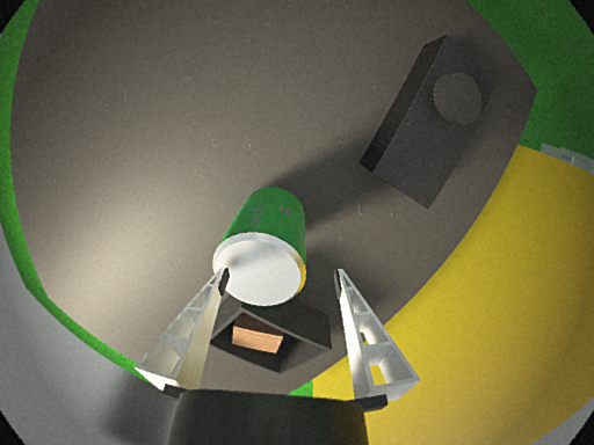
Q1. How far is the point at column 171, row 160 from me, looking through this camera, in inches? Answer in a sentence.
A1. The point at column 171, row 160 is at a depth of 8.9 inches.

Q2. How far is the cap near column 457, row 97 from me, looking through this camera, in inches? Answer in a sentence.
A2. The cap near column 457, row 97 is at a depth of 5.1 inches.

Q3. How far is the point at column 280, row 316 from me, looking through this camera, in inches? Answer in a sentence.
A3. The point at column 280, row 316 is at a depth of 10.6 inches.

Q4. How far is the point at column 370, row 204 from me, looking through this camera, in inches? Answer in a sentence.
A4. The point at column 370, row 204 is at a depth of 9.8 inches.

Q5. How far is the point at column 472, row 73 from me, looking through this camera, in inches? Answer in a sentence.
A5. The point at column 472, row 73 is at a depth of 5.1 inches.

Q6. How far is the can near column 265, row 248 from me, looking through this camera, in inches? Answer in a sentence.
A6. The can near column 265, row 248 is at a depth of 5.8 inches.

